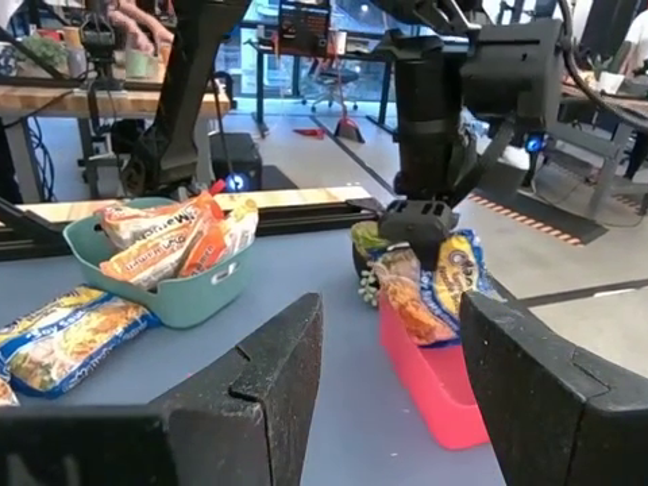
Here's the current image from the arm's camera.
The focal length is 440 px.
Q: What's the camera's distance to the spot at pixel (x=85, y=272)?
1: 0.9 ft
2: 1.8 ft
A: 2
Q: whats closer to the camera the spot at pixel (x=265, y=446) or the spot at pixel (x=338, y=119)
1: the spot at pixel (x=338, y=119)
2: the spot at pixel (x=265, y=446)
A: 2
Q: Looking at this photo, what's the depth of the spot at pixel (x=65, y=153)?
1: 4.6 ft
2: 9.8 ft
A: 2
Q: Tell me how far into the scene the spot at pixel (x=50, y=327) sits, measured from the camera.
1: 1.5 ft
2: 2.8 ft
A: 1
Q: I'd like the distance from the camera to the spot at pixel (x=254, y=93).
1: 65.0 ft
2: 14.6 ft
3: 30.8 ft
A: 2
